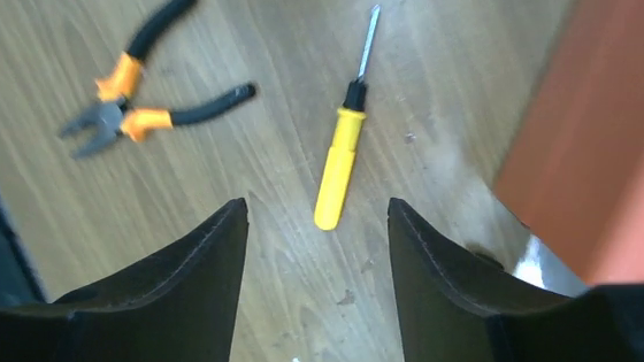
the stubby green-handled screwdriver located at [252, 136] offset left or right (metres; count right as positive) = stubby green-handled screwdriver not found
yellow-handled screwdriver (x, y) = [342, 164]
